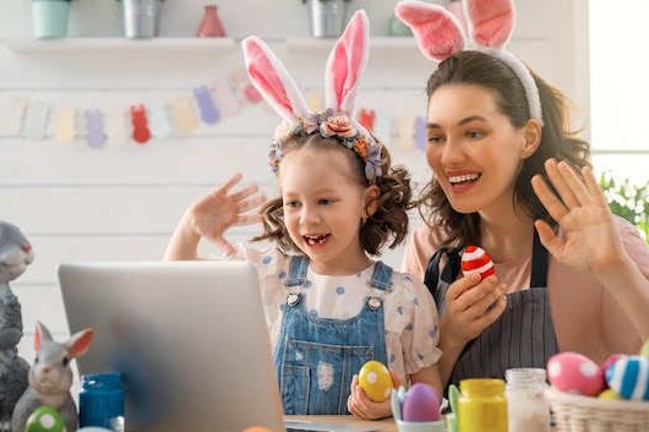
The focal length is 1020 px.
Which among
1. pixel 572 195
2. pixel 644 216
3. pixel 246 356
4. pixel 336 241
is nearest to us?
pixel 246 356

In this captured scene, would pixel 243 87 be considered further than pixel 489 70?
Yes

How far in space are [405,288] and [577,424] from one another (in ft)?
2.67

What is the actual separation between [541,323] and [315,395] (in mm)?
480

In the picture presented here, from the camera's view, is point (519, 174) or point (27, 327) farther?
point (27, 327)

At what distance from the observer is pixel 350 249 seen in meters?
2.06

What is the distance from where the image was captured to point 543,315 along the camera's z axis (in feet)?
6.64

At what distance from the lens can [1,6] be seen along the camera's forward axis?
3.82 meters

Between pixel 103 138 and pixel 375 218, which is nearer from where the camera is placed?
pixel 375 218

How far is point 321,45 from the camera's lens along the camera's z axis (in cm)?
371

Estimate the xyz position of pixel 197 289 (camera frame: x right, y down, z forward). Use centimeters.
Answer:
(-17, 10, 135)

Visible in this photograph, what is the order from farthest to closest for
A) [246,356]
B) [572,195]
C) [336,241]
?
[336,241]
[572,195]
[246,356]

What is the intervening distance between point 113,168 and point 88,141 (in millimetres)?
132

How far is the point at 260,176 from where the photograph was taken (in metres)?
3.81

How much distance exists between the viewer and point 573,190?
5.44 ft

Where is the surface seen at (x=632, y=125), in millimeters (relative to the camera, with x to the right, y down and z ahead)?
(1199, -353, 3962)

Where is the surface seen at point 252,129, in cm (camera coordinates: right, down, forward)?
(-27, -32, 382)

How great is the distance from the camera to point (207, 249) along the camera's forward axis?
371 centimetres

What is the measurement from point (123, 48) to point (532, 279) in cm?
216

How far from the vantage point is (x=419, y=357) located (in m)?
1.93

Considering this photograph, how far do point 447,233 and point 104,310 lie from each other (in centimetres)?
100

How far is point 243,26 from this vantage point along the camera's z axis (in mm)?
3822

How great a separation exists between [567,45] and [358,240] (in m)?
2.07
